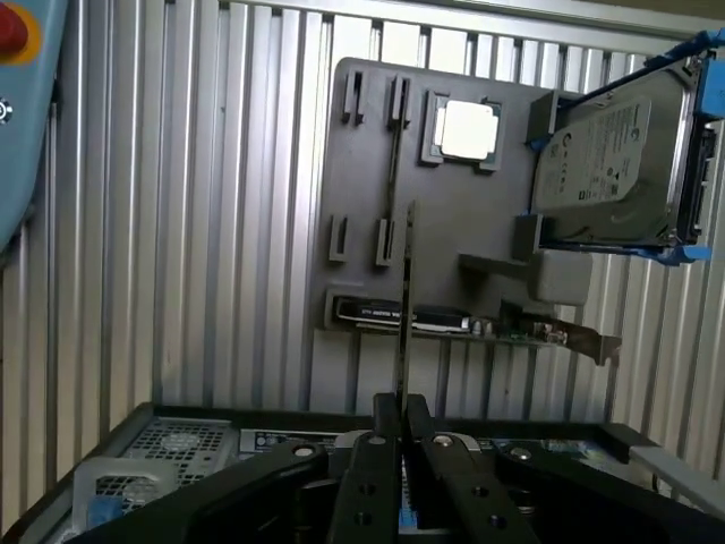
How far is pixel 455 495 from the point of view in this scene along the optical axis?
0.08 metres

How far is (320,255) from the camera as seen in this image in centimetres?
36.0

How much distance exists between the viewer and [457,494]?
0.266 feet

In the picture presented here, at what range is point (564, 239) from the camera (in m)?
0.32

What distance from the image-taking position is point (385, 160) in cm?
35.7

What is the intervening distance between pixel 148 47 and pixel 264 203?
0.478 ft

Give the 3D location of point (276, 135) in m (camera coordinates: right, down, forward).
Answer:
(-0.067, -0.113, 0.353)

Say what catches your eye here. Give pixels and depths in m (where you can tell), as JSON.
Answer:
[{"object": "ram", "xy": [406, 295]}, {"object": "grey fixture plate", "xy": [375, 273], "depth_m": 0.363}, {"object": "CPU", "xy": [470, 127], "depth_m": 0.348}]

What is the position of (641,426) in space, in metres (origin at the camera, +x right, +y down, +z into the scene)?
(0.262, 0.140, 0.412)

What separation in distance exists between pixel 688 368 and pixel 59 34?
0.58 meters

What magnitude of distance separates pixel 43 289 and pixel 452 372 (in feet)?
1.11

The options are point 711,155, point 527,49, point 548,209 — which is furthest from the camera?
point 527,49

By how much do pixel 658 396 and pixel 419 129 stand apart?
330mm

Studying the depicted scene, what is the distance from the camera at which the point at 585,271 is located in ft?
0.78

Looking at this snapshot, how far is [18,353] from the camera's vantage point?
344mm

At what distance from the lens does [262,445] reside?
35.9cm

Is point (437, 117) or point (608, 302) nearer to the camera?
point (437, 117)

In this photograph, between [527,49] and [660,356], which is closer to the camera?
[527,49]
